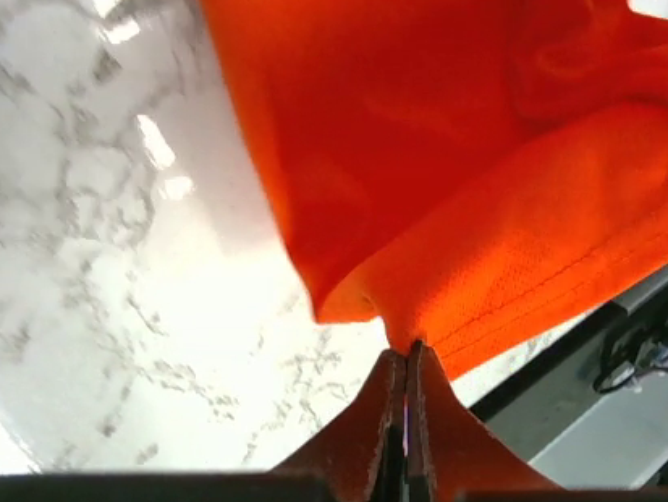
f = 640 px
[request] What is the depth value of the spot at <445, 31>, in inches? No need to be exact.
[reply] 9 inches
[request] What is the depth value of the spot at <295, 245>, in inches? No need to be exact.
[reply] 8 inches
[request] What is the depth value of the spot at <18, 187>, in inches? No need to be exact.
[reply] 7 inches
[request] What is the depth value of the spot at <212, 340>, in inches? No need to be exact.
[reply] 10 inches
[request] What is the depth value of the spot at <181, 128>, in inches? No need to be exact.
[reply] 8 inches
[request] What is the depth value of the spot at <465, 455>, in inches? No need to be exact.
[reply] 3 inches
